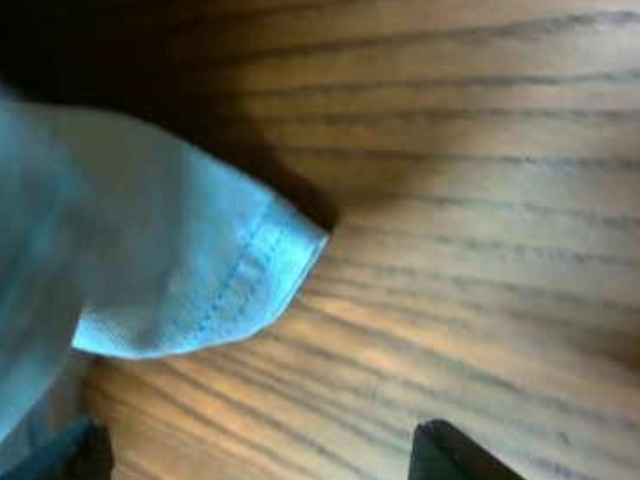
Input: camera to pixel [499, 120] distance pls
Answer in cm.
Output: 11.9 cm
Input: Find the depth of pixel [473, 339]. Answer in cm.
Output: 12.7 cm
Input: is pixel [279, 449] further away than 30 cm from cam
Output: nope
Input: What distance is pixel [633, 89] from the camera at, in cm?
Output: 10.9 cm
Input: Estimate depth: pixel [469, 348]. Answer in cm.
Output: 12.7 cm
Input: Compute the depth of pixel [614, 90] in camera coordinates. Answer in cm.
Output: 11.0 cm
Input: Need depth of pixel [524, 376] from the camera. Answer in cm.
Output: 12.3 cm
